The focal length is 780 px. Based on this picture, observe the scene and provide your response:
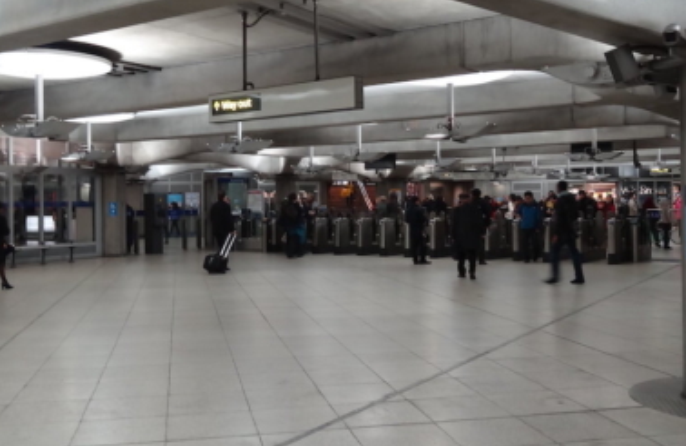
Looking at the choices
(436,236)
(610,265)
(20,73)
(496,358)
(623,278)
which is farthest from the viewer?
(436,236)

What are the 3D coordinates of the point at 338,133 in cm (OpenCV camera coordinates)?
(-14, -277, 2384)

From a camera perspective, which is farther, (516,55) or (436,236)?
(436,236)

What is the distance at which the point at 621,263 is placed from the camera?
18.7 metres

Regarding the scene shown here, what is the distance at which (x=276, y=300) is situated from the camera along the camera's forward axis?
1250cm

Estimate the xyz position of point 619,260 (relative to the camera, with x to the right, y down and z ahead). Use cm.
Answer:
(671, 90, 1882)

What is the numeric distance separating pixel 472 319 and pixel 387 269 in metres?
7.94

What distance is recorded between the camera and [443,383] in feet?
21.8

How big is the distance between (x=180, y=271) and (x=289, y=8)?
10.4 m

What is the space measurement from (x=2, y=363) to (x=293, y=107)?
433 centimetres

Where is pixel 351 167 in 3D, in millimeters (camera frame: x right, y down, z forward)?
(353, -2389, 33310)

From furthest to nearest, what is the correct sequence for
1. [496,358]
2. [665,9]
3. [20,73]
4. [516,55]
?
[20,73] > [516,55] > [496,358] > [665,9]

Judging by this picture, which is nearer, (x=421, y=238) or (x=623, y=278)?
(x=623, y=278)

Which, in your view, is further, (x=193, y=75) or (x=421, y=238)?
(x=421, y=238)

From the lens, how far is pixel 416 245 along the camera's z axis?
64.5 feet

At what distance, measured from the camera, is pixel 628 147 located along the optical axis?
85.2 ft

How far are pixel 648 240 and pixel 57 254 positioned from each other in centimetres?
1676

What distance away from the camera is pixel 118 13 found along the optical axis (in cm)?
716

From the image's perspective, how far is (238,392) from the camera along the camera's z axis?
6381 mm

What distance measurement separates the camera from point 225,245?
59.9ft

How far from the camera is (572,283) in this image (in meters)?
14.2

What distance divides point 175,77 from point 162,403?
8210 millimetres

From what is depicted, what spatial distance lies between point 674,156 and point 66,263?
1018 inches
